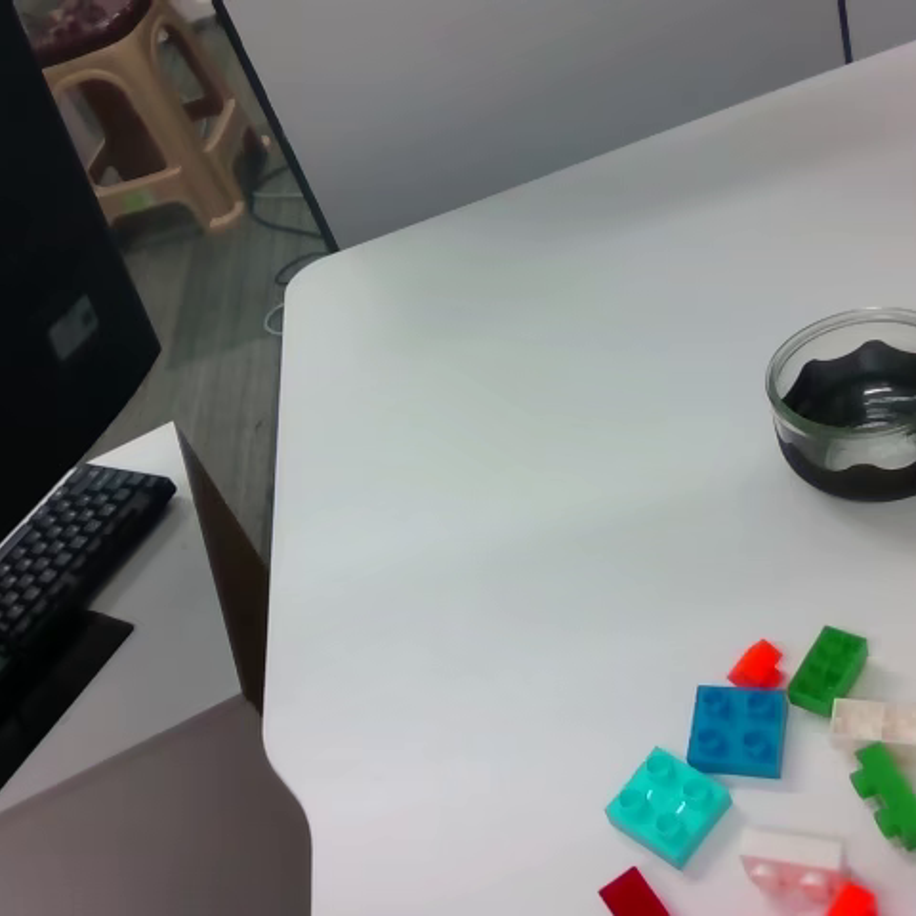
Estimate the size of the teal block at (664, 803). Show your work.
Physical size ≈ 3.2 cm
Edges: (631, 778), (705, 835)
Size in pixels = √((705 - 631)² + (835 - 778)²) = 93 px
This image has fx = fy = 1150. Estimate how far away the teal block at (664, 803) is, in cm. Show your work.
Depth = focal length × physical size / size in pixels = 1150 × 3.2 / 93 = 39.6 cm
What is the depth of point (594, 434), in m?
0.56
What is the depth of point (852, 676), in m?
0.41
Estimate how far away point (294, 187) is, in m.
2.46
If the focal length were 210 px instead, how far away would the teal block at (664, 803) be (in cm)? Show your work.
Depth = focal length × physical size / size in pixels = 210 × 3.2 / 93 = 7.2 cm
